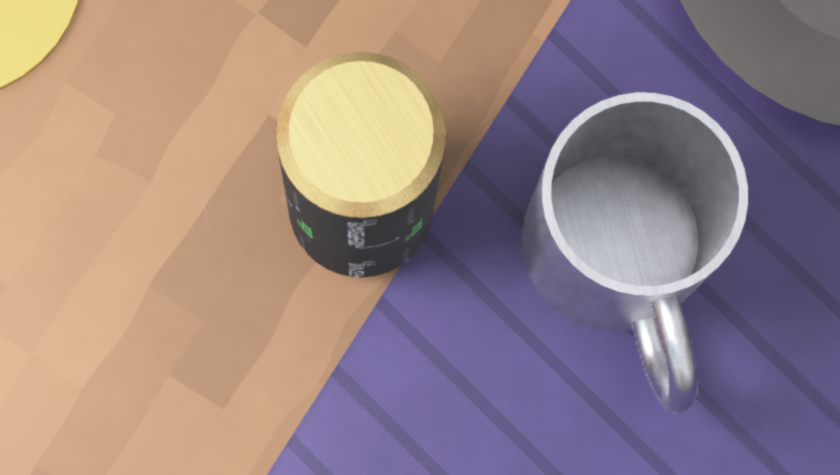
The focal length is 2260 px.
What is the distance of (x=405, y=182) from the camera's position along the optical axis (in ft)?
2.298

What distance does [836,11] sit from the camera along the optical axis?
848mm

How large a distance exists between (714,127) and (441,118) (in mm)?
99

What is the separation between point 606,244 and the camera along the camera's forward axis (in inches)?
32.74

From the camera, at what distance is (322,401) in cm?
82.3

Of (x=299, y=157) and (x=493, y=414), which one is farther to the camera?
(x=493, y=414)

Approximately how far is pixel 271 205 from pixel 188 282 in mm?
42

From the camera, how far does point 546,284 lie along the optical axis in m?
0.806

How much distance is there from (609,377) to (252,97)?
0.552 feet

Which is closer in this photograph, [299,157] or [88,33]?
[299,157]

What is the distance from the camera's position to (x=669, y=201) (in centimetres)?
83.5

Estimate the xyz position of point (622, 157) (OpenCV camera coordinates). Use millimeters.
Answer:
(75, -30, 837)

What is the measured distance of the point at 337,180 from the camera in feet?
2.296

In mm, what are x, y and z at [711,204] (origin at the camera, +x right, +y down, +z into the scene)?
(103, -12, 797)

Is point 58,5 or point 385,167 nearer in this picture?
point 385,167

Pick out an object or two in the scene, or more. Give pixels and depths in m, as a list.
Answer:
- mug [637,227]: 0.833 m

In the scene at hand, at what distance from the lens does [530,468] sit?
2.694 ft

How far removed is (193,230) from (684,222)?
181mm
